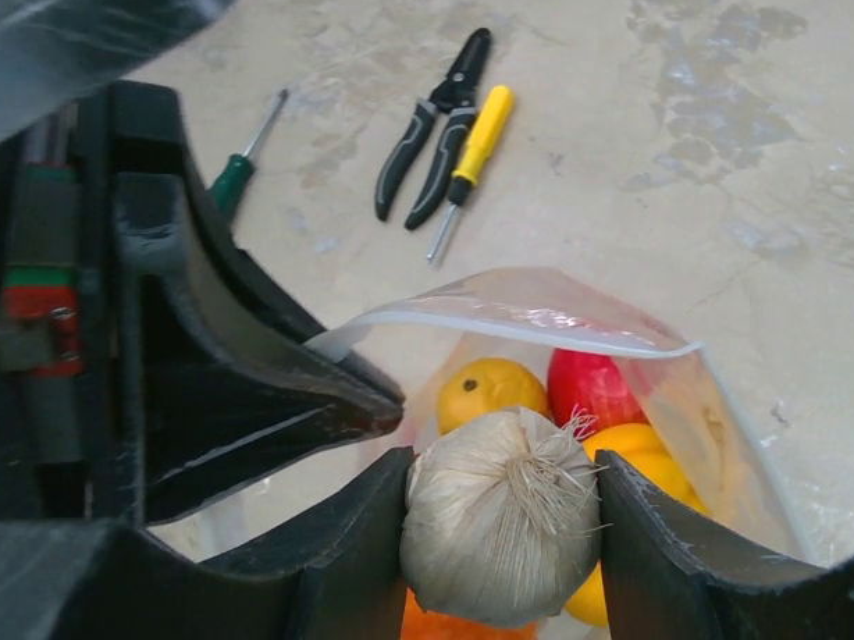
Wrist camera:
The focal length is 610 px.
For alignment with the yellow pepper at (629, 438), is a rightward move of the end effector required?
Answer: Yes.
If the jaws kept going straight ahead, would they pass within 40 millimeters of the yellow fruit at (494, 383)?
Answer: No.
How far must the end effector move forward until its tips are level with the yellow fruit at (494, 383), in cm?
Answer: Approximately 11.4 centimeters.
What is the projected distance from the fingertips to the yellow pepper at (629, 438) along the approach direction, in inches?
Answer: The yellow pepper at (629, 438): 3.3 inches.
